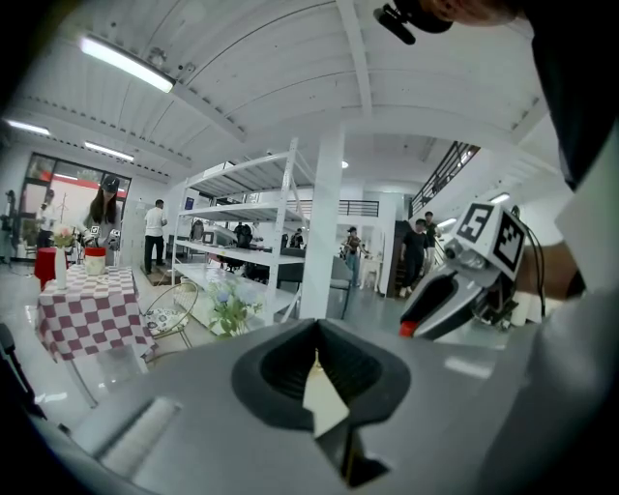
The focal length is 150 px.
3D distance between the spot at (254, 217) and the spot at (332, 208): 0.91m
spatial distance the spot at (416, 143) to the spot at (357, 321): 6.59m
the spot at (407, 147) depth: 4.62m
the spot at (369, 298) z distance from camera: 2.75m
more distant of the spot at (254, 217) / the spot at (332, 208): The spot at (254, 217)
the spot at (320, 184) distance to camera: 1.40m
